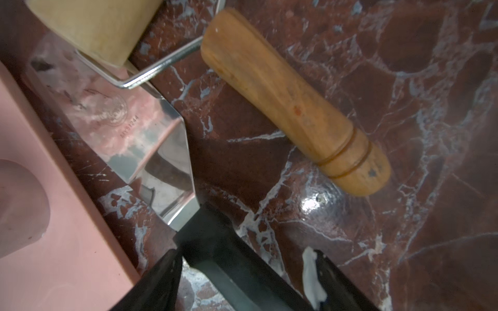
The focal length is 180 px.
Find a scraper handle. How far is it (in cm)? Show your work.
Location: (237, 52)
Endpoints: (209, 24), (379, 189)
Size in the image = √((379 − 209)² + (189 − 24)²) = 237 px
Actual size ≈ 11.3 cm
Depth = focal length × actual size ÷ size in the image = 180 × 11.3 ÷ 237 = 8.6 cm
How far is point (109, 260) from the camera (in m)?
0.135
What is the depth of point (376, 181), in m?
0.087
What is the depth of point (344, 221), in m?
0.120
